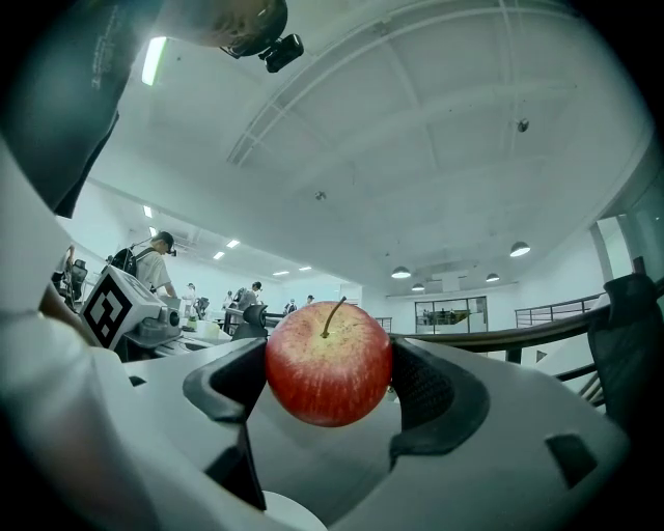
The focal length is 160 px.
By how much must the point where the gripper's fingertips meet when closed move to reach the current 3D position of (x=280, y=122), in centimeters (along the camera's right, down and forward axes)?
(-75.1, -214.9, 171.3)

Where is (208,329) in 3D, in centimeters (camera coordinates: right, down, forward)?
(-116.7, 62.8, 119.4)

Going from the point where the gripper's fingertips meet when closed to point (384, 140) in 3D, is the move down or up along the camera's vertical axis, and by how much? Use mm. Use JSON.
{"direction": "up", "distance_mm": 1994}

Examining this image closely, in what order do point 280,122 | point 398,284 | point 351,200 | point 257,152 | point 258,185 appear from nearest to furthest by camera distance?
point 280,122
point 257,152
point 258,185
point 351,200
point 398,284

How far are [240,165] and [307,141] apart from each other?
127.3 cm

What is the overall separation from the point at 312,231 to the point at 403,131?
2651mm

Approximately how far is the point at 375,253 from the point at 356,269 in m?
1.203

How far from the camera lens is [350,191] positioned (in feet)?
10.378

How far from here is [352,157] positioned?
2.410 meters

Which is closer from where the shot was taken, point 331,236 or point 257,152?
point 257,152

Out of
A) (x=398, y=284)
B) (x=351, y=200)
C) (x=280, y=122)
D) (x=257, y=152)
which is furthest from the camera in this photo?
(x=398, y=284)

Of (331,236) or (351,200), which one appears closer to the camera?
(351,200)

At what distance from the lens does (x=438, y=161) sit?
7.099 feet

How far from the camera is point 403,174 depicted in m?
2.602

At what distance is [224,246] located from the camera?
5.544m

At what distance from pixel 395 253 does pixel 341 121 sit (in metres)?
4.443

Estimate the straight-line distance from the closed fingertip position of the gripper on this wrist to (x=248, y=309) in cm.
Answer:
133.2

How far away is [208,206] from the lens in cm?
207.5

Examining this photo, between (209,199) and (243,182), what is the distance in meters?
0.691

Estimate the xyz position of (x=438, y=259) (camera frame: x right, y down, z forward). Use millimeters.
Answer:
(3971, -118, 5173)

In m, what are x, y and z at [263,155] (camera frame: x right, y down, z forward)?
(-1.210, -1.913, 2.327)

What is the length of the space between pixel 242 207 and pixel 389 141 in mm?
2718

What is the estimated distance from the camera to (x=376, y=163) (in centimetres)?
247.1

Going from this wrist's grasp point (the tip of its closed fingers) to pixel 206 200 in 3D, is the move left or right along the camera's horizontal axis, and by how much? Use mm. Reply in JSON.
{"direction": "left", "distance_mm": 2004}

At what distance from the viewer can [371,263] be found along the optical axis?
5421 millimetres

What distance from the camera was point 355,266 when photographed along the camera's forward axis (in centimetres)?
478.5

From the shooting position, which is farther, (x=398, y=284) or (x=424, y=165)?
(x=398, y=284)
